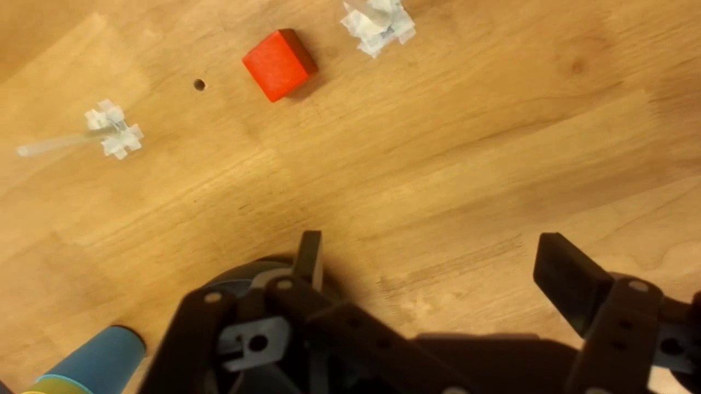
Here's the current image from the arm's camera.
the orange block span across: 0.042 meters
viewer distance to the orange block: 0.283 meters
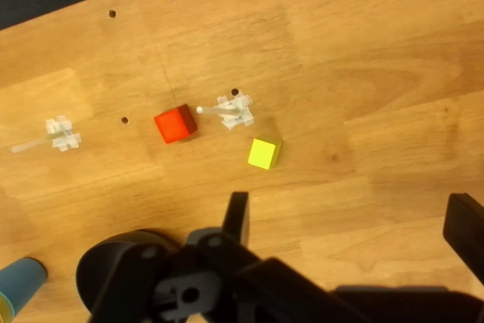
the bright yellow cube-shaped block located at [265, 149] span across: 0.034 meters
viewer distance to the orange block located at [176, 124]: 0.459 meters
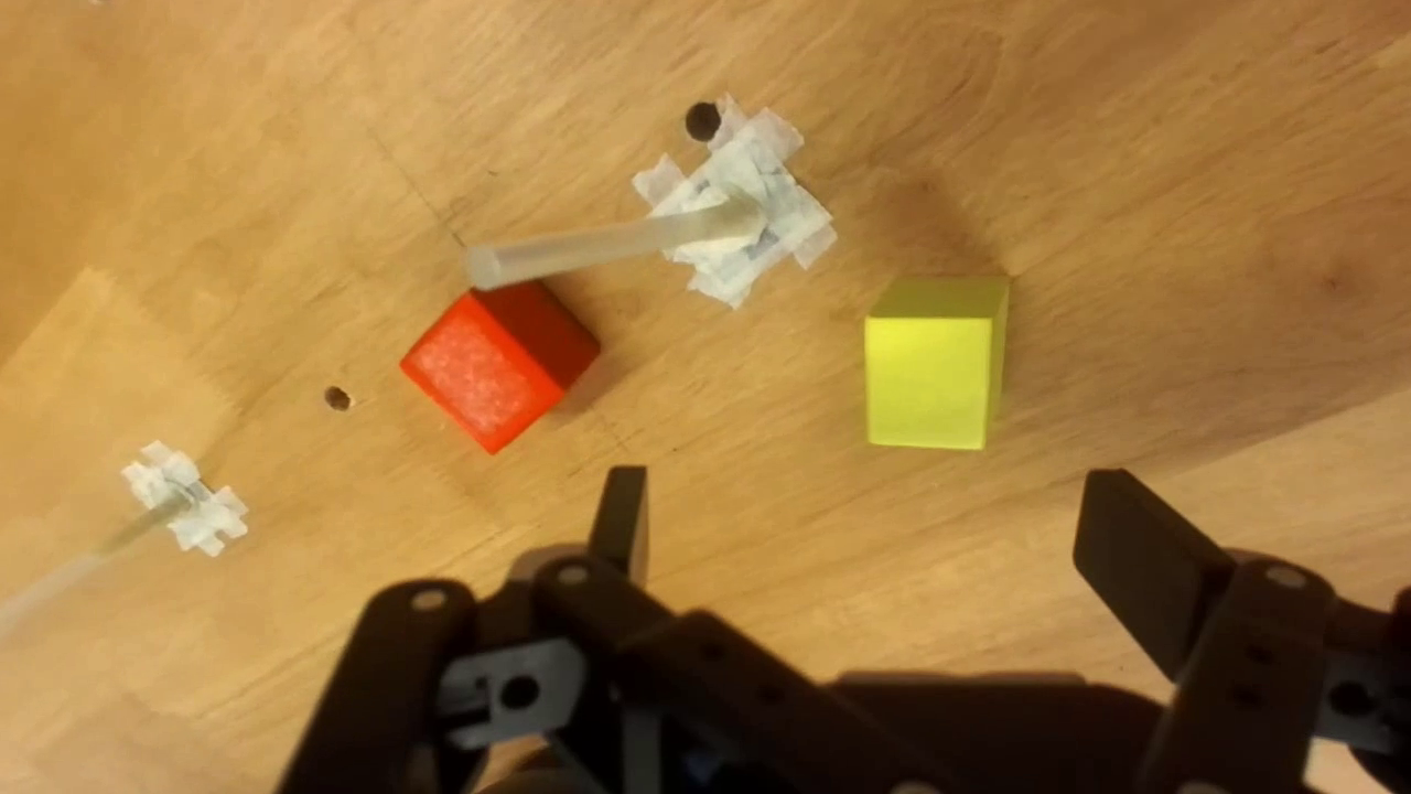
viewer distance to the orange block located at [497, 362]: 0.217 meters
